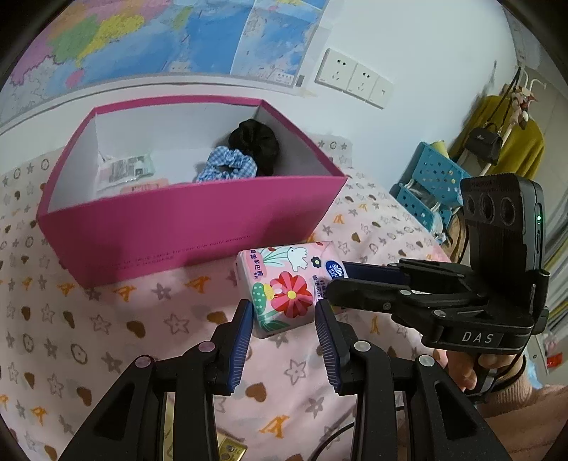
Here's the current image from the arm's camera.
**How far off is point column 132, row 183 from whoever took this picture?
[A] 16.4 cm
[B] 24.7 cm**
[B]

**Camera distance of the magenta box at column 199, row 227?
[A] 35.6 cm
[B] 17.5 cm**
[B]

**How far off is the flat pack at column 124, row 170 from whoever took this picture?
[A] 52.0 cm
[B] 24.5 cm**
[B]

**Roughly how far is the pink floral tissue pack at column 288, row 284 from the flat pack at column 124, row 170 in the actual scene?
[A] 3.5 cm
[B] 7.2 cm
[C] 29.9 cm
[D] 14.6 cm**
[C]

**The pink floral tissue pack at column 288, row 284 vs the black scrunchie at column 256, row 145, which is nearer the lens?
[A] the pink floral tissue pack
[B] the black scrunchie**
[A]

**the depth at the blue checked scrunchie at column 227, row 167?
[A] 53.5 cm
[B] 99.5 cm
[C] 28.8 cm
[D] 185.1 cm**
[C]

